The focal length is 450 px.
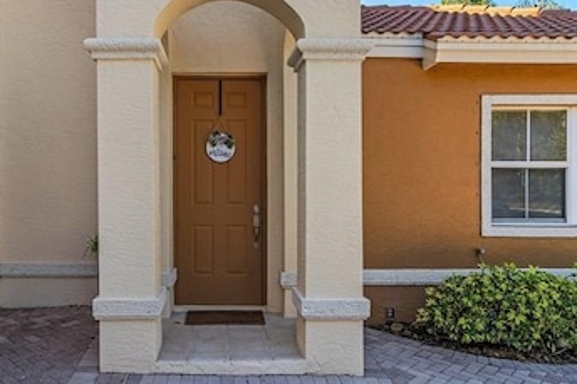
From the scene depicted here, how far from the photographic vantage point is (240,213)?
584cm

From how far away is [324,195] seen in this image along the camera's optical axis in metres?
4.14

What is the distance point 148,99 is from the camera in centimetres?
396

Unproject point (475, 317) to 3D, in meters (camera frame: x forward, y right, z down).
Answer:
(5.11, 1.98, 1.35)

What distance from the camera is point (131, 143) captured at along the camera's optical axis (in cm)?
394

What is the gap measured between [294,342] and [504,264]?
297cm

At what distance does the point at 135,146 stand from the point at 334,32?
206 cm

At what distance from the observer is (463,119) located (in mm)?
5917

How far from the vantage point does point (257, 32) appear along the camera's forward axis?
5.72 m

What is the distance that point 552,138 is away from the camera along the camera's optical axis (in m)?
6.16

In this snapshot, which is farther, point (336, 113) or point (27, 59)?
point (27, 59)

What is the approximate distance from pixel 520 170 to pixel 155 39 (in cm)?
478

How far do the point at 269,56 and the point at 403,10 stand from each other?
3.12 m

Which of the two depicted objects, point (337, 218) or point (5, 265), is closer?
point (337, 218)

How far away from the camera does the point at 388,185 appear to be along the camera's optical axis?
583cm

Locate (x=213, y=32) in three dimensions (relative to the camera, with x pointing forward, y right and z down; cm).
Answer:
(564, -97, -201)

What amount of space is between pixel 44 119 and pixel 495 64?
232 inches

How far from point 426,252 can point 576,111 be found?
259cm

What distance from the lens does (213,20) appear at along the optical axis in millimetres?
5620

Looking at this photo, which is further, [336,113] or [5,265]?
[5,265]

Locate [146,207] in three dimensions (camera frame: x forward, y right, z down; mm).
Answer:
(3983, -1300, 136)
